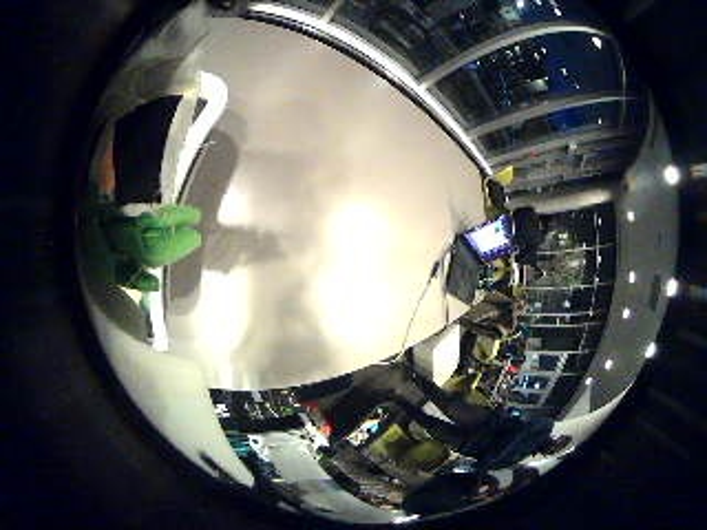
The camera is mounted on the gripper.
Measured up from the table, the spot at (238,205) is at zero millimetres.
